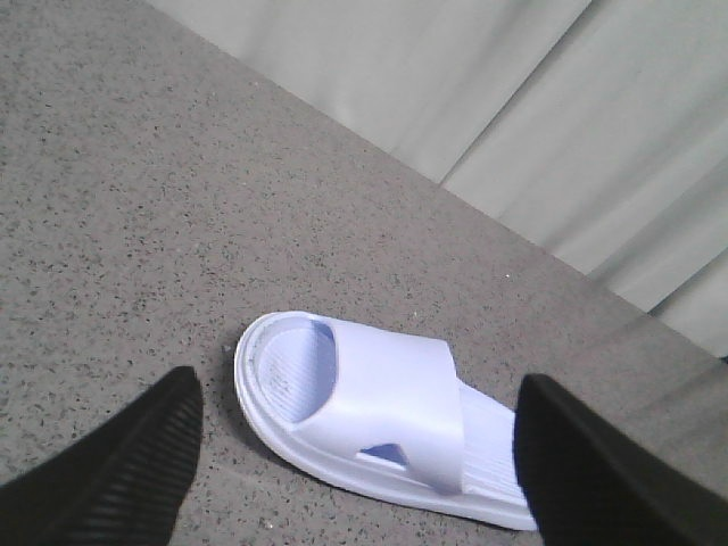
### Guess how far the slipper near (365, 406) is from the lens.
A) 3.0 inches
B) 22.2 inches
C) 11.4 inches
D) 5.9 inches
C

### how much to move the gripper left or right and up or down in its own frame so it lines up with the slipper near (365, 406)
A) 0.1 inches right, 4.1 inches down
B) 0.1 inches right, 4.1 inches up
A

